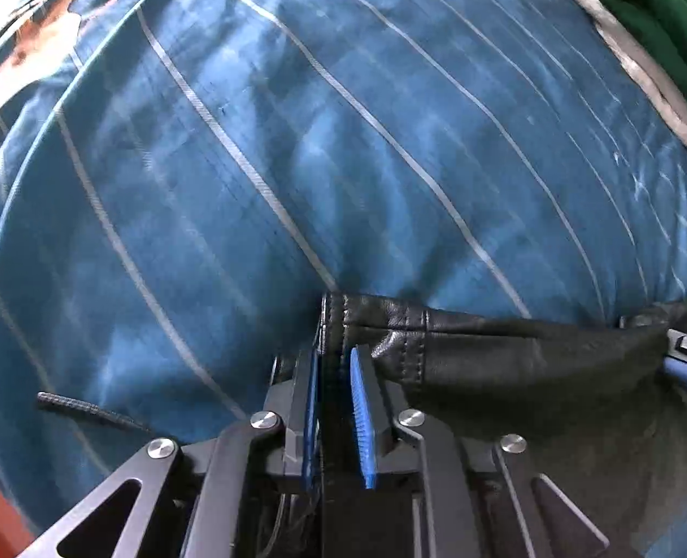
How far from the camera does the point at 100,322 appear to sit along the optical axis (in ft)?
0.370

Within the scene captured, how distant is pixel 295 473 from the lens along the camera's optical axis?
2.50 inches

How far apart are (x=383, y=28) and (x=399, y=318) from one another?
174mm

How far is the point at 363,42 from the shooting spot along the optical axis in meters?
0.159

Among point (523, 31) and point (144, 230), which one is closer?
point (144, 230)

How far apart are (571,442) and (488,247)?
0.397ft

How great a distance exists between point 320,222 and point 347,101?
67 mm

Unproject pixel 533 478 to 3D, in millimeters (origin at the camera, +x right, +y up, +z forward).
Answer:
(43, -44, 56)

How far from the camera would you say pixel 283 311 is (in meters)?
0.130

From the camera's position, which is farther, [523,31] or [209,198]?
[523,31]

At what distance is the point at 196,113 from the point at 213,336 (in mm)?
105

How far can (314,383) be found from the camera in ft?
0.313

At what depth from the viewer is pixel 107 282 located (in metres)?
0.116

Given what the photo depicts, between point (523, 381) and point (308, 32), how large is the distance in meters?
0.214

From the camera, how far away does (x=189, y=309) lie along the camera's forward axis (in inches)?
4.83

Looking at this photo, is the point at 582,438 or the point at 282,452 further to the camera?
the point at 582,438

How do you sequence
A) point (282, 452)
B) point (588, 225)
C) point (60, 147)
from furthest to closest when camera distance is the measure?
point (588, 225) > point (60, 147) > point (282, 452)

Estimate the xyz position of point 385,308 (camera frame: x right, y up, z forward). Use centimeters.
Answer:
(1.6, -1.1, 12.6)

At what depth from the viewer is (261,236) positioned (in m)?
0.133

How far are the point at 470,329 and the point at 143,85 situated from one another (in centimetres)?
19.8

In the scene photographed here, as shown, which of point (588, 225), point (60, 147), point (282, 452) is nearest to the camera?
point (282, 452)

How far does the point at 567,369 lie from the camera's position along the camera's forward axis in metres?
0.136

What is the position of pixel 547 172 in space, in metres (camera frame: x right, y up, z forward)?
(0.125, 0.063, 0.170)
